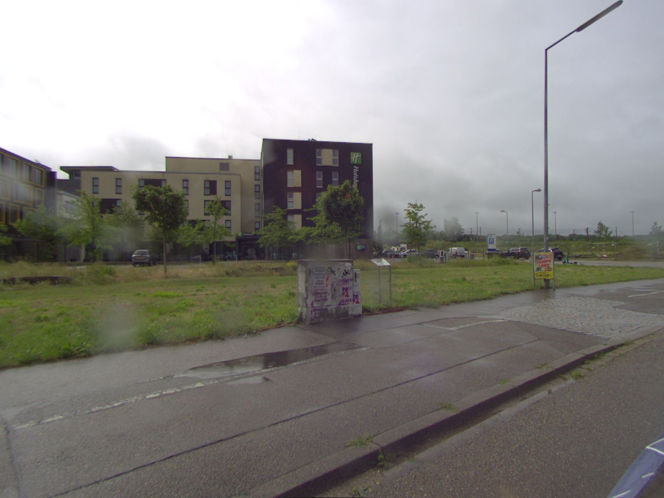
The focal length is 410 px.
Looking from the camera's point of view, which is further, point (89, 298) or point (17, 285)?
point (17, 285)

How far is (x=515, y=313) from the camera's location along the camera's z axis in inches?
350

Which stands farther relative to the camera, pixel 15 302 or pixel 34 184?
pixel 34 184

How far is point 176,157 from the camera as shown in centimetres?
6586

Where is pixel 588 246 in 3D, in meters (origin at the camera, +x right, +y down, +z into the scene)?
(31.88, -0.28, 51.55)

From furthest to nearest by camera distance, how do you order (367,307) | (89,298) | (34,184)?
1. (34,184)
2. (89,298)
3. (367,307)

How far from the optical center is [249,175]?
224 feet

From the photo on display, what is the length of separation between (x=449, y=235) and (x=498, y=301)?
4650 cm

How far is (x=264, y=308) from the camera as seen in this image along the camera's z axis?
9276 millimetres

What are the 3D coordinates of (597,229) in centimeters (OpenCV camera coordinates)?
(4734, -342, 7379)

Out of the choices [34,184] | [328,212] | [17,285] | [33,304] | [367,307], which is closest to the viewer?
[367,307]

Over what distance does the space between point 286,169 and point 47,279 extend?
42008mm

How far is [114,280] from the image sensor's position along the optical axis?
60.3 ft

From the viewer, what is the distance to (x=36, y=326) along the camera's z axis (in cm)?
729

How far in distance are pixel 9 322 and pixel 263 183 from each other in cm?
4931

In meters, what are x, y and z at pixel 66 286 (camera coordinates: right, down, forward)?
(-10.76, 1.47, 16.59)

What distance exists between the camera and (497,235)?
151ft

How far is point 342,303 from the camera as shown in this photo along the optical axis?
310 inches

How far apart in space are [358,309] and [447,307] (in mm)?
2693

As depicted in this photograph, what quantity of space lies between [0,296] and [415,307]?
1280 centimetres

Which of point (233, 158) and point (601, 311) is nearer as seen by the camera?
point (601, 311)

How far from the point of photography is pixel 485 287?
14.2 m

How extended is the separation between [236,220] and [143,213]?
145ft
